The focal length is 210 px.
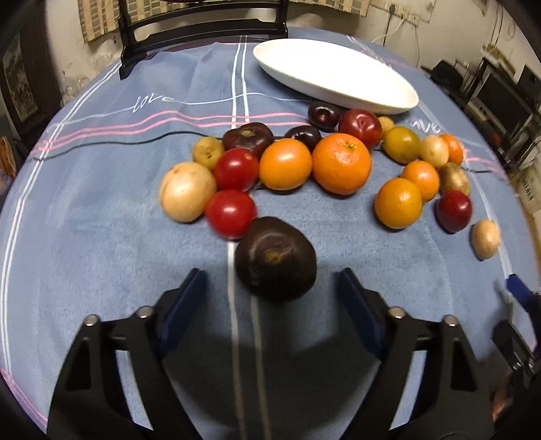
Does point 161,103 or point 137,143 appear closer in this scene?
point 137,143

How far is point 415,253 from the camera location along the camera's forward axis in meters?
0.131

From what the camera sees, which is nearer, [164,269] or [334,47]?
[164,269]

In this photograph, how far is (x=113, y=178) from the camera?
5.74 inches

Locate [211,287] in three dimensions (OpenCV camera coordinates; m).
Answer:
(-0.035, 0.043, 0.114)

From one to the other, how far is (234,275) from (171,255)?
0.043 m

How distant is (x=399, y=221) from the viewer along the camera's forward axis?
4.89 inches

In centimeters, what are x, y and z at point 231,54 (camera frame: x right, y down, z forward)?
(-7.1, -29.1, 29.2)

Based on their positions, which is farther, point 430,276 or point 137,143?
point 137,143

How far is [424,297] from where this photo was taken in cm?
11.3

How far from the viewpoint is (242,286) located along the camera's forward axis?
116 millimetres

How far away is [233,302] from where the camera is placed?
11.1 centimetres

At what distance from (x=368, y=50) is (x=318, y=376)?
24.14 inches

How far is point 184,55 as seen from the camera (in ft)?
0.916

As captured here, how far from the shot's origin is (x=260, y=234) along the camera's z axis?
0.360 feet

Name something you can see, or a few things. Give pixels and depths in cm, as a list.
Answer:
- white plate (332, 75): 26.0 cm
- red tomato (230, 212): 11.4 cm
- dark purple fruit (275, 258): 10.5 cm

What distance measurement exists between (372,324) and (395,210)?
0.084m

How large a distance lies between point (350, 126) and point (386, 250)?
107 mm
